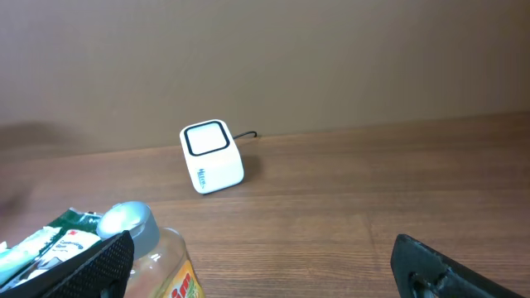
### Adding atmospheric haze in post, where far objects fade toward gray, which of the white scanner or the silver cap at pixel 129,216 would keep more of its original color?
the silver cap

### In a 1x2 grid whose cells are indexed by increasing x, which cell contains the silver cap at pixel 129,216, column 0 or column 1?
column 0

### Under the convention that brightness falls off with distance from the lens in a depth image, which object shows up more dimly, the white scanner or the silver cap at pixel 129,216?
the white scanner

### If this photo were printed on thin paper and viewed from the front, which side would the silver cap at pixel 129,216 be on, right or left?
left

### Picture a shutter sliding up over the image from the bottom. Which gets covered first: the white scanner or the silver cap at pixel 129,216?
the silver cap

